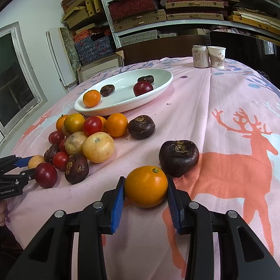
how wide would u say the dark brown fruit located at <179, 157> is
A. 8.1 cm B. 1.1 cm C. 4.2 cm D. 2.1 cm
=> C
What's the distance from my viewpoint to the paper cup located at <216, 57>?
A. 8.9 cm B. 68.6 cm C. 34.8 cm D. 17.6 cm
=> C
